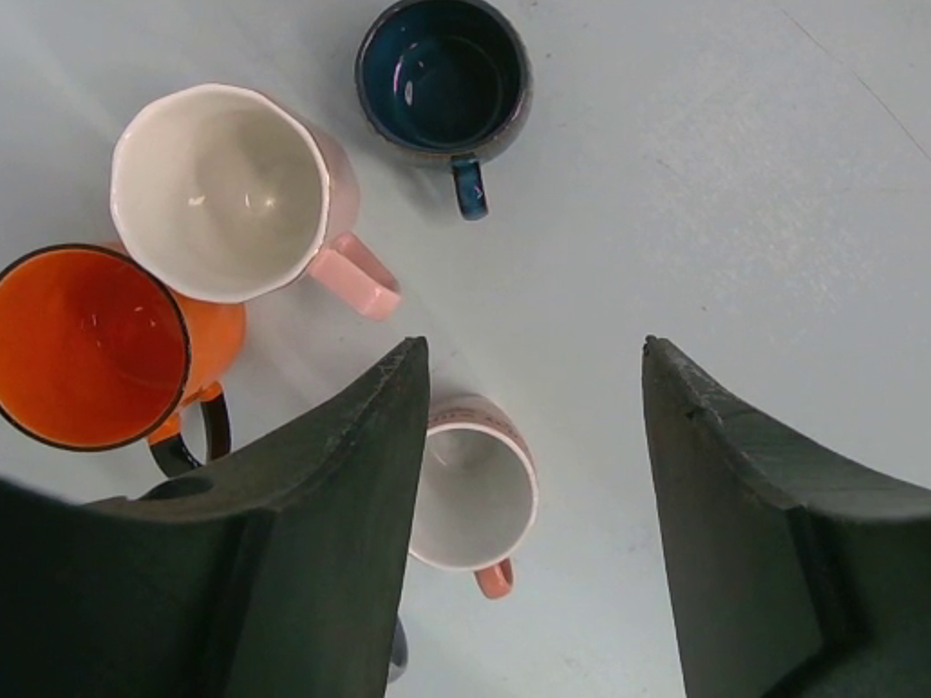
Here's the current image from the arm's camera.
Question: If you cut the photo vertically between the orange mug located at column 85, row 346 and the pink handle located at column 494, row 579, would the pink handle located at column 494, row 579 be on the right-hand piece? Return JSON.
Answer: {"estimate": "yes"}

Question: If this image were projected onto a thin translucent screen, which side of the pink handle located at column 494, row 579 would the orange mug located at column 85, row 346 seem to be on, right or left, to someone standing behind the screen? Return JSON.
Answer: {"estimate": "right"}

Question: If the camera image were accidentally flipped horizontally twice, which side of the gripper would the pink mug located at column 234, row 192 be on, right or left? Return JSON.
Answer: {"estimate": "left"}

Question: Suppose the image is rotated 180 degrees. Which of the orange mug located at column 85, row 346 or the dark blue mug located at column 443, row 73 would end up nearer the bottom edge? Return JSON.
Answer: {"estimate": "the dark blue mug"}

